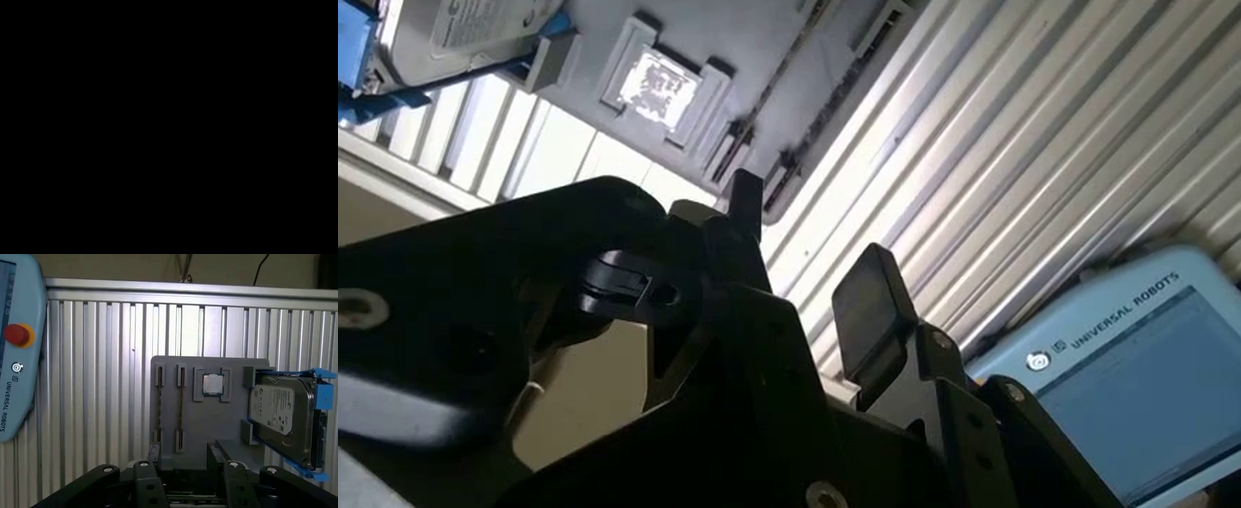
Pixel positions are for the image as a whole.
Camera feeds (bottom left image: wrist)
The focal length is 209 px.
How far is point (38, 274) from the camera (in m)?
0.316
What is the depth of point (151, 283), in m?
0.352
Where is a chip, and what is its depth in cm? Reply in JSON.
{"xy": [212, 383], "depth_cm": 35.0}
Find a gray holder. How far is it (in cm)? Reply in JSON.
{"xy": [212, 418], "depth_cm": 36.4}
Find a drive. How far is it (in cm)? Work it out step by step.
Position in the image: (283, 413)
Edges: (283, 455), (292, 374)
Size in pixels = sqrt((292 - 283)**2 + (455 - 374)**2) = 81 px
True size ~ 10.2 cm
Depth = focal length * true size / size in pixels = 209 * 10.2 / 81 = 26.3 cm
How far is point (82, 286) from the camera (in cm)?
34.6
